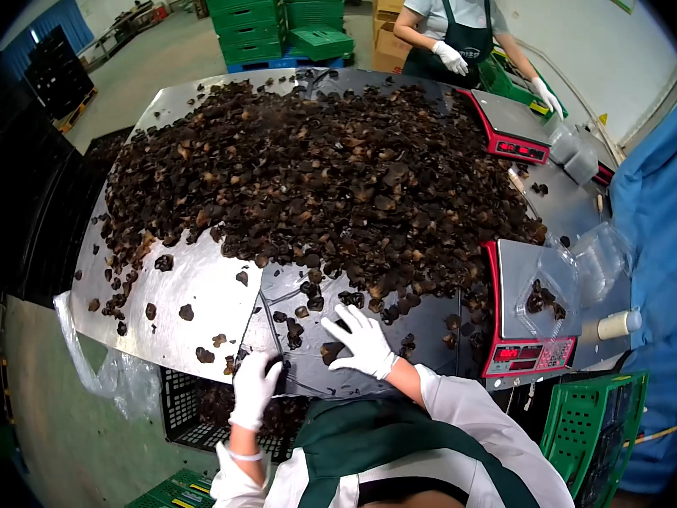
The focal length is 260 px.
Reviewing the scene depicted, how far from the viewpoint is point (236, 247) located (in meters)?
0.563

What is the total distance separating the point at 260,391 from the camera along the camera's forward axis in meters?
0.378

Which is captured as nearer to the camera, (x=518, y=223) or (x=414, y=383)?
(x=414, y=383)

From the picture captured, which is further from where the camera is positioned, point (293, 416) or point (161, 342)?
point (293, 416)

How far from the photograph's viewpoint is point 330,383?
0.498 m

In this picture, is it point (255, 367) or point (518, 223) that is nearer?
point (255, 367)

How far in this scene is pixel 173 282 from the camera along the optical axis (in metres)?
0.566

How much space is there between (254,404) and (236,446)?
8.8cm

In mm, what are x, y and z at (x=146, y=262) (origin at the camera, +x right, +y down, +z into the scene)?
(-533, 20, 582)

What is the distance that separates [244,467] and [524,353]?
2.046 feet

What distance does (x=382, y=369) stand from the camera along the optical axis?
0.444 meters

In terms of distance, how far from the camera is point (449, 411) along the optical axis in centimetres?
33.9

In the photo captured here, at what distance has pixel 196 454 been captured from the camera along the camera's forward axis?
1.168m

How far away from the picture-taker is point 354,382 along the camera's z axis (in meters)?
0.500

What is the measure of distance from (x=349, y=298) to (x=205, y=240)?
391mm

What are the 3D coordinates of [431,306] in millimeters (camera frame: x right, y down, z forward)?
(213, 119, 558)

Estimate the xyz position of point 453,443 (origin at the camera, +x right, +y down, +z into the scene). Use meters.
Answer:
(0.127, 0.204, 0.208)

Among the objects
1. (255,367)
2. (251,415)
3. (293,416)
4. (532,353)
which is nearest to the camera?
(251,415)

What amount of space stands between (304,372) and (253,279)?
0.234 meters

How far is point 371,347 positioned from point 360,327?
1.70 inches

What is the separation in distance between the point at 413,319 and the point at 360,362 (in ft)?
0.520

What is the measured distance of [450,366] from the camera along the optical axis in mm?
504

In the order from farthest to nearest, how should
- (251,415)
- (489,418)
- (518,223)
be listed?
(518,223) > (251,415) > (489,418)
